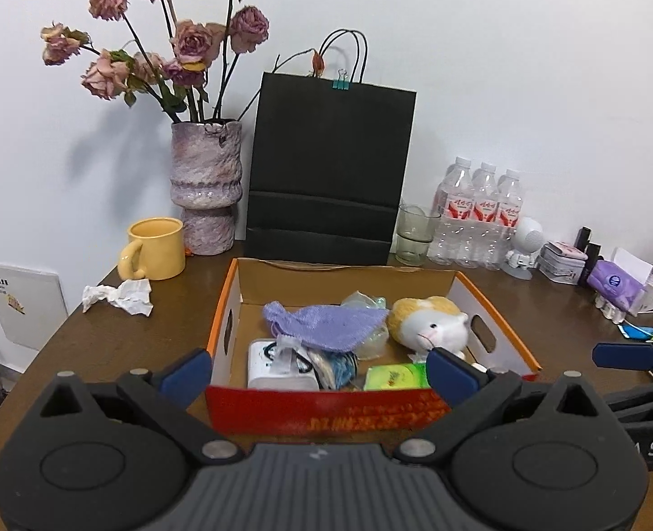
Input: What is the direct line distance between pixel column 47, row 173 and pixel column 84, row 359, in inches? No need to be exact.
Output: 24
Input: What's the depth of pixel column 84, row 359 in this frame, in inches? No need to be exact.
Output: 13
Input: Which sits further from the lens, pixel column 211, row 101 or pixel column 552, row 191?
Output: pixel column 552, row 191
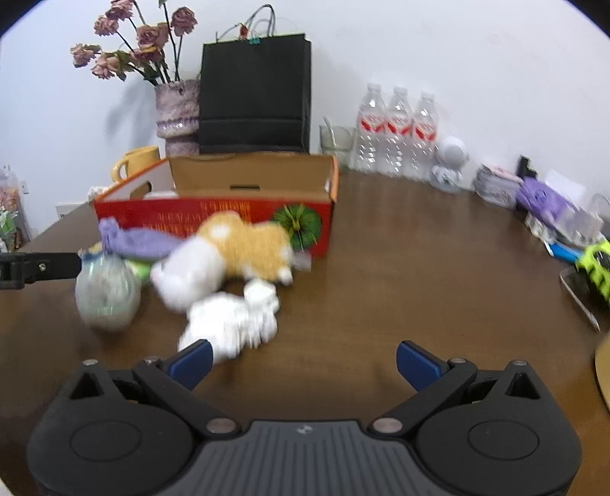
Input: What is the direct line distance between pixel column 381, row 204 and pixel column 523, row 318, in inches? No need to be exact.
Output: 12
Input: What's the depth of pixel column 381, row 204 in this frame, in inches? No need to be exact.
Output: 19
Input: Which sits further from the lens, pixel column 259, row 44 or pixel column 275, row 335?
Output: pixel column 259, row 44
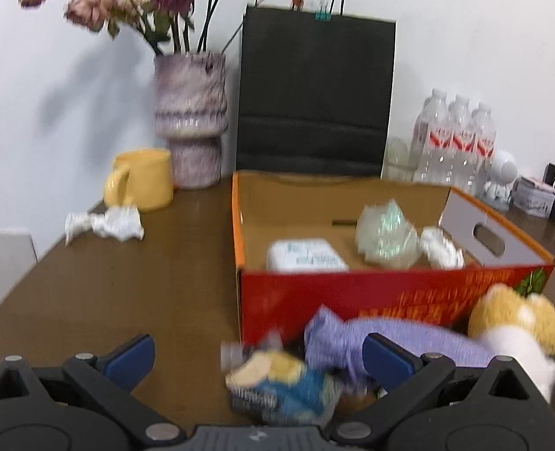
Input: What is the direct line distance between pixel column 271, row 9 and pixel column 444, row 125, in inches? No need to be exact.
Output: 16
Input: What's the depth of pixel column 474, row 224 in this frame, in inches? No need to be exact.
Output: 16
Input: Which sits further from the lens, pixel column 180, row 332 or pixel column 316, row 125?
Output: pixel column 316, row 125
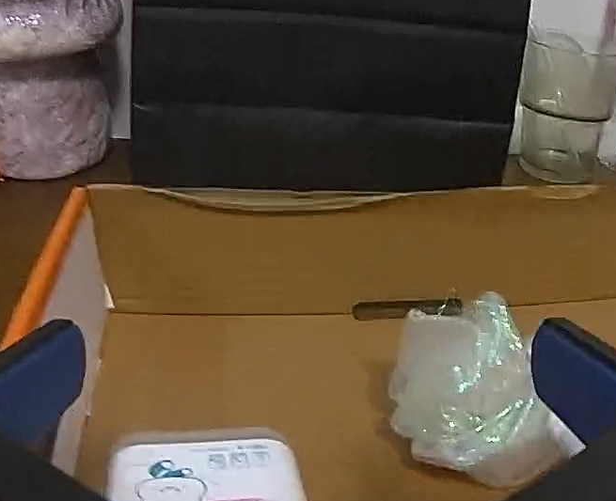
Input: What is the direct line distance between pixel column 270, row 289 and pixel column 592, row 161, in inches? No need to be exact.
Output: 13
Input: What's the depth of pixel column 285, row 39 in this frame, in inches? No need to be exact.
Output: 17
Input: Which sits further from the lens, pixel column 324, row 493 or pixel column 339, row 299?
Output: pixel column 339, row 299
